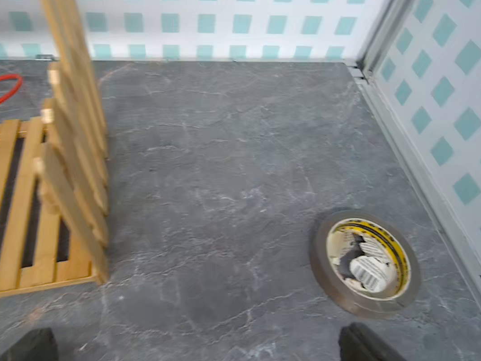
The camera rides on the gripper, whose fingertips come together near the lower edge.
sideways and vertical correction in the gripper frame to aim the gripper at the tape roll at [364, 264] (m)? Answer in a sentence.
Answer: Move the gripper 0.166 metres to the right and 0.117 metres down.
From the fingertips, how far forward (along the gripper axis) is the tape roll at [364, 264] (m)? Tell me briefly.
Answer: About 0.174 metres.
